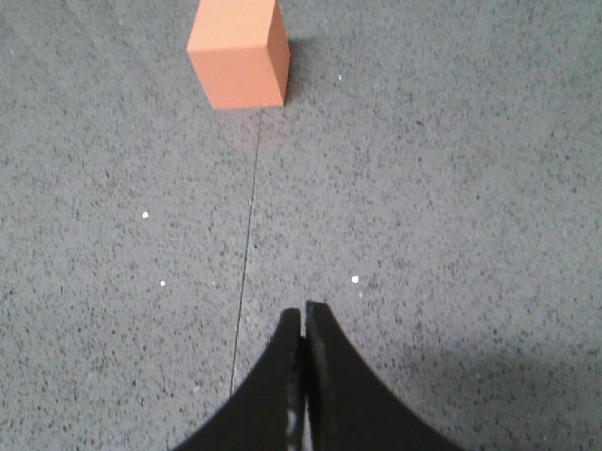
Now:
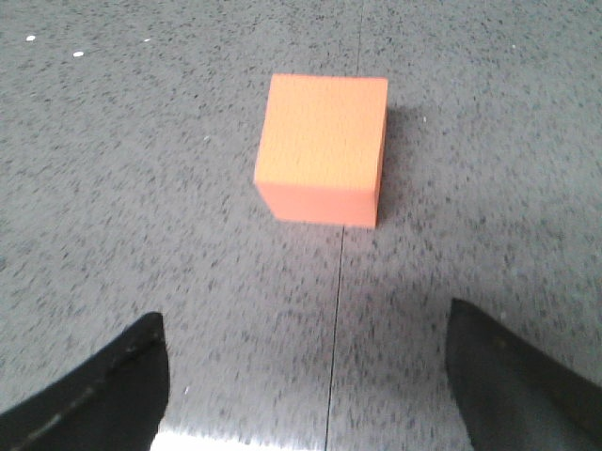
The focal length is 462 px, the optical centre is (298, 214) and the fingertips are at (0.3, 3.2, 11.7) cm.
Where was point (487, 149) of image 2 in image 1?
[360, 54]
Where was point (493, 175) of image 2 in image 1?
[364, 67]
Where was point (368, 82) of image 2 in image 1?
out of view
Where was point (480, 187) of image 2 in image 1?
[355, 75]
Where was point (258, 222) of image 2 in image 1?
[199, 113]
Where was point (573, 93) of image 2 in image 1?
[417, 18]
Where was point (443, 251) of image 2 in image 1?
[331, 113]
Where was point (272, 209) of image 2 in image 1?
[208, 95]
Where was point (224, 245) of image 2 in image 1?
[174, 129]
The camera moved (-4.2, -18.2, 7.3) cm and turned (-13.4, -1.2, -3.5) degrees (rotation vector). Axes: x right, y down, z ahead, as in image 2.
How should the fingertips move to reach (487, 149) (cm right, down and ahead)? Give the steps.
Match in image 1: (360, 54)
Lens distortion: small
Corrected for the turn = (360, 54) rotated by (13.4, 1.2, 3.5) degrees = (392, -76)
Shift in y = -76 − 149 = -225 px
Pixels from centre = -76 − 214 = -290 px
Depth = (focal length × move down − pixels from centre × move ahead) ÷ shift = (462 × (-18.2) − (-290) × 7.3) ÷ (-225) = (-8408.4 − (-2117)) ÷ (-225) = -6291.4 ÷ (-225) = 28.0 cm
Right of the camera = (x − centre x) × depth ÷ focal length = (487 − 298) × 28.0 ÷ 462 = 11.5 cm
Down from the camera = (y − centre y) × depth ÷ focal length = (149 − 214) × 28.0 ÷ 462 = -3.9 cm
Offset = (right, down, depth) − fingertips = (11.5, -3.9, 28.0) − (0.3, 3.2, 11.7) = (11.2, -7.1, 16.3) cm
Between the fingers? no
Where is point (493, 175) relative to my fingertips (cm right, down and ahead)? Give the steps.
Match in image 1: (364, 67)
Lens distortion: small
Corrected for the turn = (364, 67) rotated by (13.4, 1.2, 3.5) degrees = (395, -60)
Shift in y = -60 − 175 = -235 px
Pixels from centre = -60 − 214 = -274 px
Depth = (focal length × move down − pixels from centre × move ahead) ÷ shift = (462 × (-18.2) − (-274) × 7.3) ÷ (-235) = (-8408.4 − (-2000.2)) ÷ (-235) = -6408.2 ÷ (-235) = 27.3 cm
Right of the camera = (x − centre x) × depth ÷ focal length = (493 − 298) × 27.3 ÷ 462 = 11.5 cm
Down from the camera = (y − centre y) × depth ÷ focal length = (175 − 214) × 27.3 ÷ 462 = -2.3 cm
Offset = (right, down, depth) − fingertips = (11.5, -2.3, 27.3) − (0.3, 3.2, 11.7) = (11.2, -5.5, 15.6) cm
Between the fingers? no
